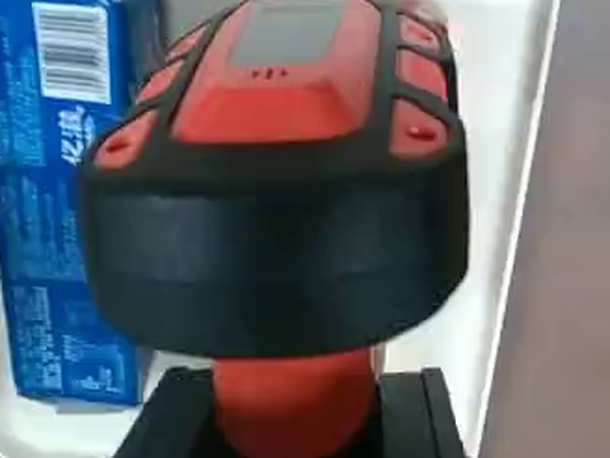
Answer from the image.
So which is further, point x=581, y=200 or point x=186, y=241?
(A) point x=186, y=241
(B) point x=581, y=200
B
Which of these is closer to the viewer: point x=60, y=300 or point x=393, y=382?
(A) point x=60, y=300
(B) point x=393, y=382
B
Is it point x=517, y=276 or point x=514, y=26 that's closer to the camera?
(A) point x=517, y=276
(B) point x=514, y=26
B
Estimate the camera's range to point x=38, y=254.
(A) 29 cm
(B) 59 cm
(C) 84 cm
(D) 41 cm
A
